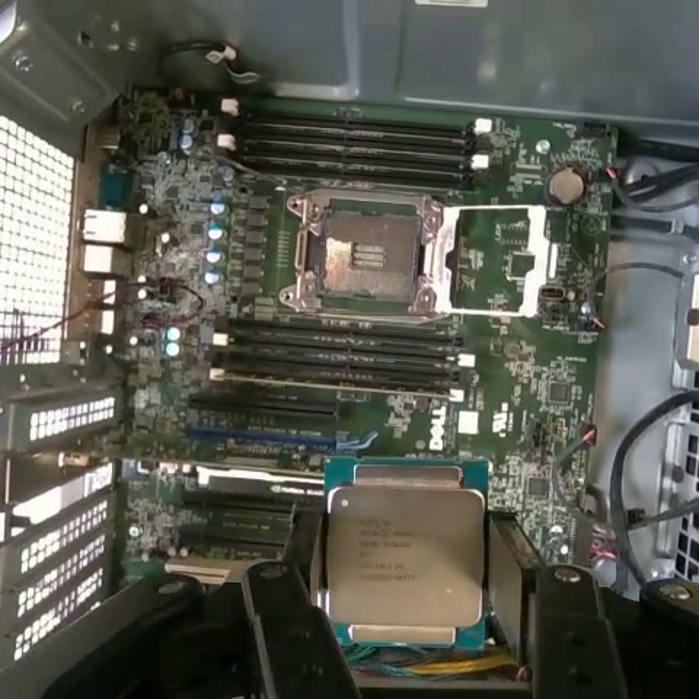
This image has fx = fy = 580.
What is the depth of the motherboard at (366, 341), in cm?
35.2
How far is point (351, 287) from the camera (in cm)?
34.6
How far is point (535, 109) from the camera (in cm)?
33.7
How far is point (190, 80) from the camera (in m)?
0.332
